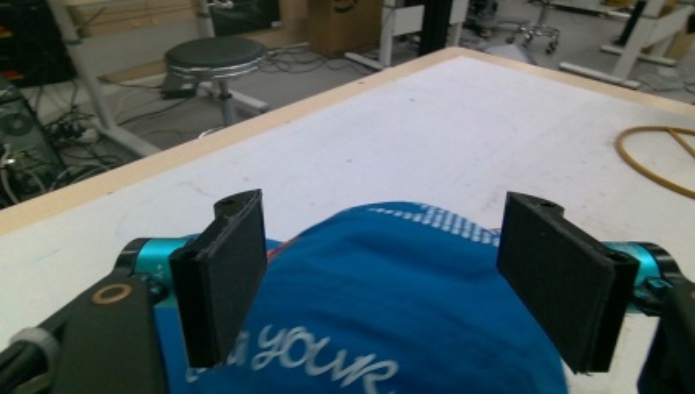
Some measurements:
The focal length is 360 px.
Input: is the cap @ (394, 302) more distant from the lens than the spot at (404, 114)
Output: no
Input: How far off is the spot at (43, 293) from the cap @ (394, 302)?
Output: ~24.5 cm
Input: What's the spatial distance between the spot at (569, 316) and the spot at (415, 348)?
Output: ~4.4 cm
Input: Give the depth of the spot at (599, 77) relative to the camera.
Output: ~232.1 cm
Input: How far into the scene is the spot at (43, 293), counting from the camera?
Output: ~23.0 cm
